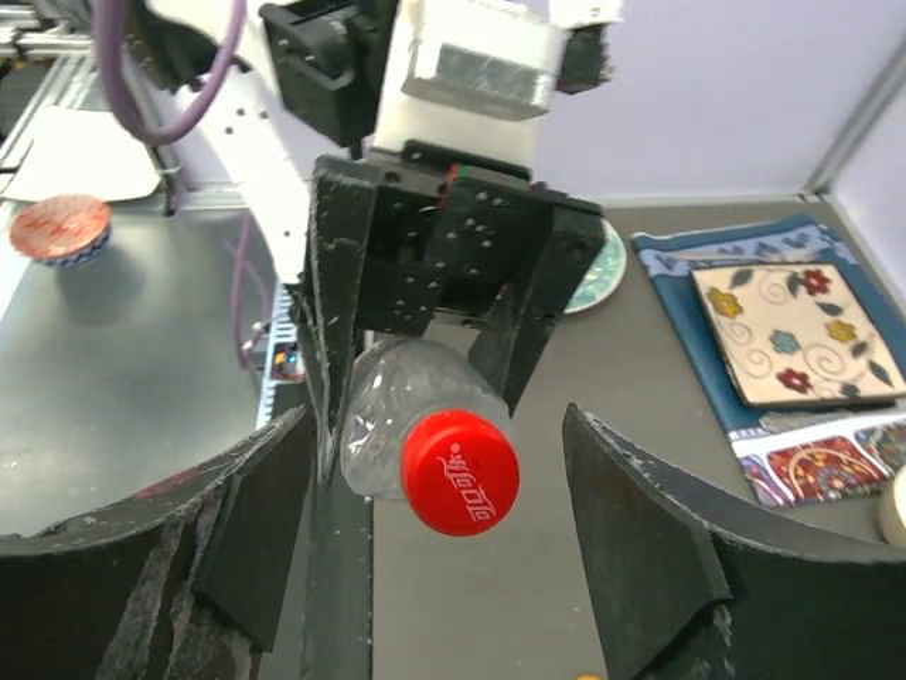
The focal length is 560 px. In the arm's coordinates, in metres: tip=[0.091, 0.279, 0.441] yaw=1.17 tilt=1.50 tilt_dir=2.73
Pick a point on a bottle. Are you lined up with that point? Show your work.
Bottle: at (426, 428)
Spot straight below the gripper: (438, 419)
Offset right in the picture ≈ -0.003 m
Offset up in the picture ≈ -0.007 m
Picture right, in the arm's axes = (cos(yaw), sin(yaw)) = (cos(1.17), sin(1.17)) = (0.390, 0.921)
Picture up, in the arm's axes = (-sin(yaw), cos(yaw)) = (-0.921, 0.390)
Move = offset right × picture right + offset up × picture up = -0.003 × (0.390, 0.921) + (-0.007) × (-0.921, 0.390) = (0.005, -0.005) m
Goal = tip + move = (0.091, 0.279) + (0.005, -0.005) = (0.096, 0.274) m
Length of the move = √(0.005² + (-0.005)²) = 0.007 m
Lined up (within 0.02 m)? 0.007 < 0.02, so yes
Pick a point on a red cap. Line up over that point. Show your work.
Red cap: at (460, 466)
Spot straight below the gripper: (438, 419)
Offset right in the picture ≈ 0.006 m
Offset up in the picture ≈ -0.016 m
Picture right, in the arm's axes = (cos(yaw), sin(yaw)) = (cos(1.17), sin(1.17)) = (0.390, 0.921)
Picture up, in the arm's axes = (-sin(yaw), cos(yaw)) = (-0.921, 0.390)
Move = offset right × picture right + offset up × picture up = 0.006 × (0.390, 0.921) + (-0.016) × (-0.921, 0.390) = (0.017, -0.001) m
Goal = tip + move = (0.091, 0.279) + (0.017, -0.001) = (0.108, 0.278) m
Length of the move = √(0.017² + (-0.001)²) = 0.017 m
Lined up already (within 0.02 m)? 0.017 < 0.02, so yes
